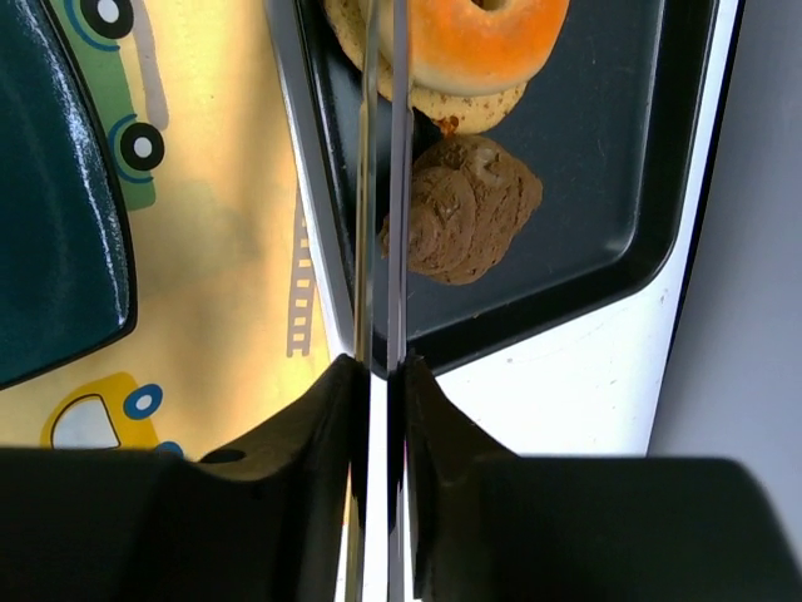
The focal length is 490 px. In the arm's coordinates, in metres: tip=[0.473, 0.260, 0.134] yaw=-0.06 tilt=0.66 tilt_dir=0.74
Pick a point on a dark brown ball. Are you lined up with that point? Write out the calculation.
Dark brown ball: at (463, 207)
Going straight down, the gripper lands at: (280, 258)
Offset right in the picture: about 0.062 m
Offset up in the picture: about 0.031 m
Picture right, in the arm's axes = (cos(yaw), sin(yaw)) = (cos(-0.06), sin(-0.06)) = (0.998, -0.060)
Picture up, in the arm's axes = (-sin(yaw), cos(yaw)) = (0.060, 0.998)
Move = offset right * picture right + offset up * picture up = 0.062 * (0.998, -0.060) + 0.031 * (0.060, 0.998) = (0.064, 0.027) m
New position = tip + move = (0.473, 0.260) + (0.064, 0.027) = (0.537, 0.287) m
Distance to move = sqrt(0.064^2 + 0.027^2) = 0.069 m
Lined up (within 0.02 m)? 0.069 >= 0.02, so no
